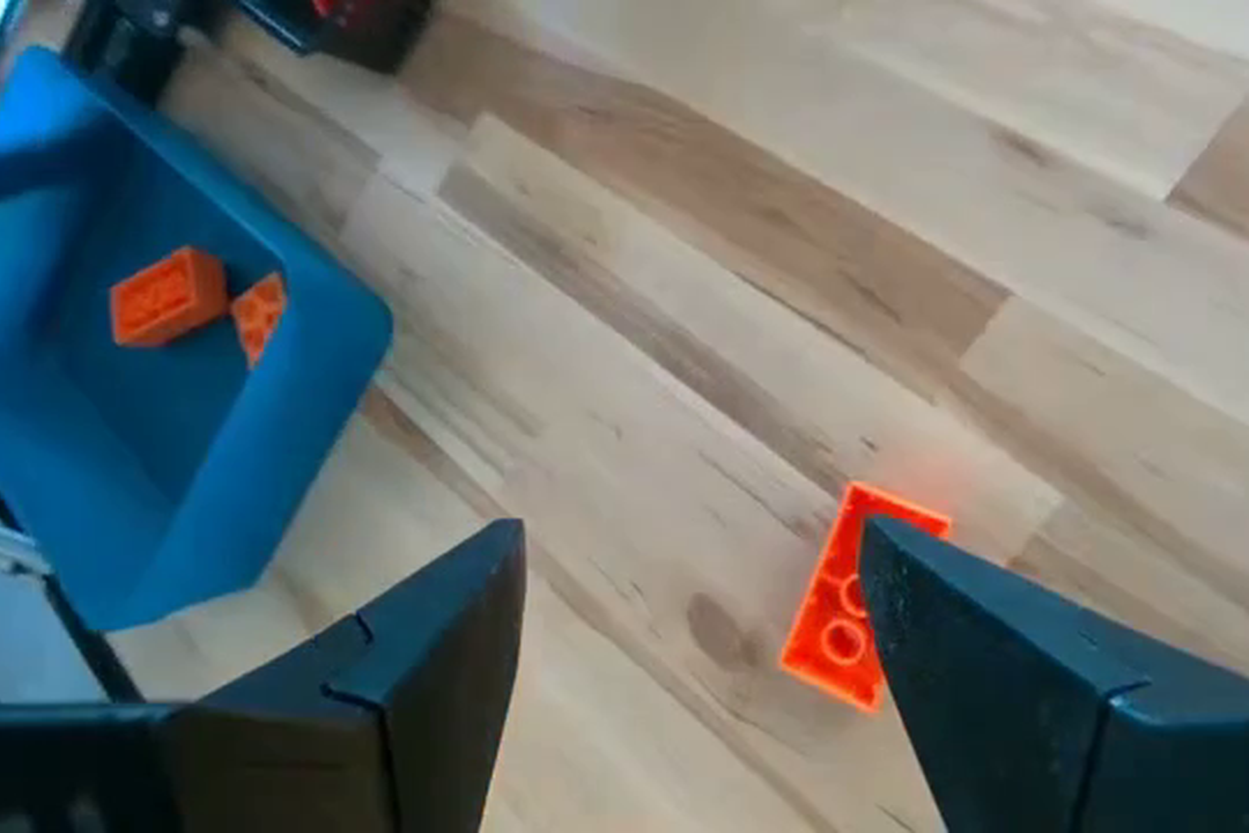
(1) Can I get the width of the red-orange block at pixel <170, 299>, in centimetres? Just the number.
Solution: 3.8
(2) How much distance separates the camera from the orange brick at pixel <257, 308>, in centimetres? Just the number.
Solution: 35.5
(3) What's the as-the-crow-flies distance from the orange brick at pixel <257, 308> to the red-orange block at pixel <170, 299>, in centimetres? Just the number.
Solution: 6.4
